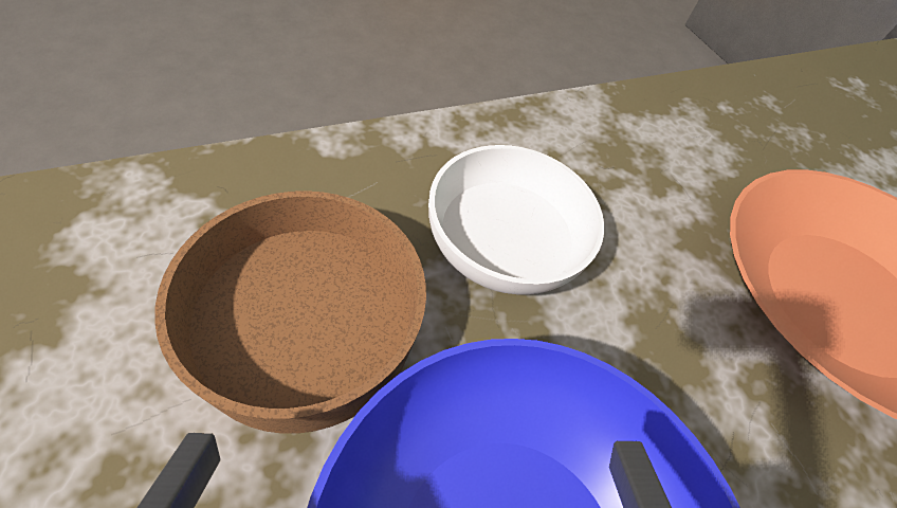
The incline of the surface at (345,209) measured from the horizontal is 84°.
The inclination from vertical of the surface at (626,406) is 16°.
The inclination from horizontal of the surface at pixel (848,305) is 0°.
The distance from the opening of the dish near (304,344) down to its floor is 2.3 cm.
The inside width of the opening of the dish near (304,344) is 9.8 cm.
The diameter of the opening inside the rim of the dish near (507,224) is 8.5 cm.
